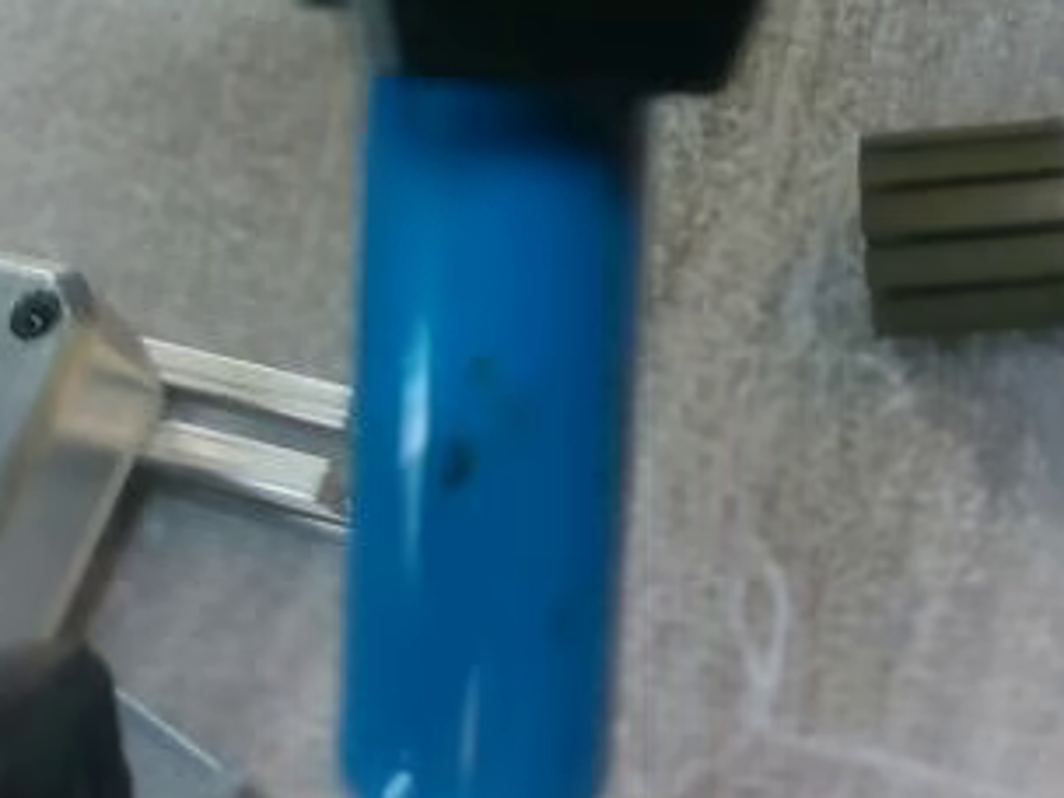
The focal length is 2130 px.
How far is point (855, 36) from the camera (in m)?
0.465
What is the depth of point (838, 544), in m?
0.408
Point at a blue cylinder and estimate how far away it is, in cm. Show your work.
Pixel: (502, 190)
Opposite edges: (355, 451), (624, 463)
Size in the image = √((624 - 355)² + (463 - 451)²) = 269 px
True size ≈ 1.6 cm
Distance from the camera = focal length × true size / size in the image = 2130 × 1.6 / 269 = 12.7 cm
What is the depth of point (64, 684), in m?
0.093
